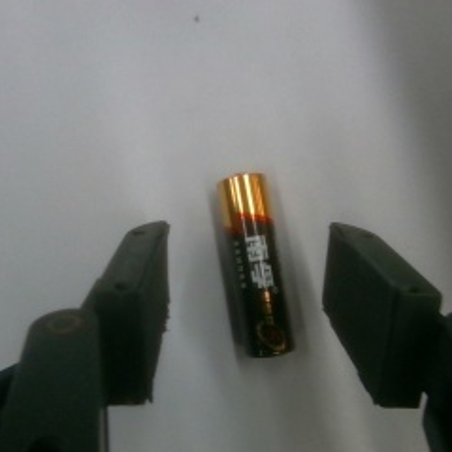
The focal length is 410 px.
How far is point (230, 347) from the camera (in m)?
0.118
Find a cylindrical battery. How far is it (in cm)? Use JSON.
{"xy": [257, 290], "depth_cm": 10.6}
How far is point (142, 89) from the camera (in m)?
0.125
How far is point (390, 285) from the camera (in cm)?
7.0
